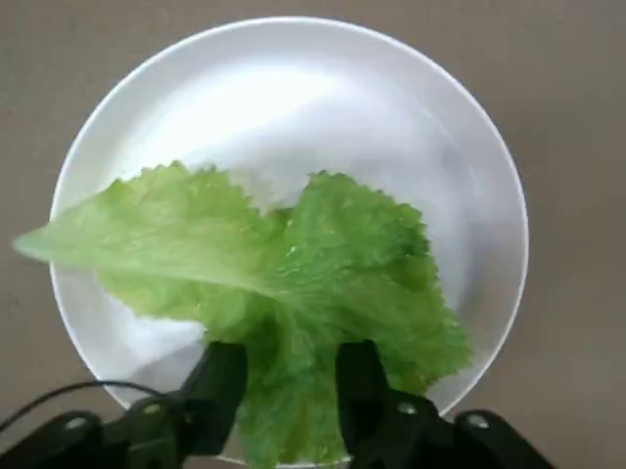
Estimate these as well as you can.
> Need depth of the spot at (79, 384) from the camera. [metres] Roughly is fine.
0.18
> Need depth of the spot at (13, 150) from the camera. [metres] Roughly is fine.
0.15
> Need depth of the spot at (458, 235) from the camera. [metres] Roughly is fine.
0.16
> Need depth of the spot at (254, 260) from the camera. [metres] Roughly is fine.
0.14
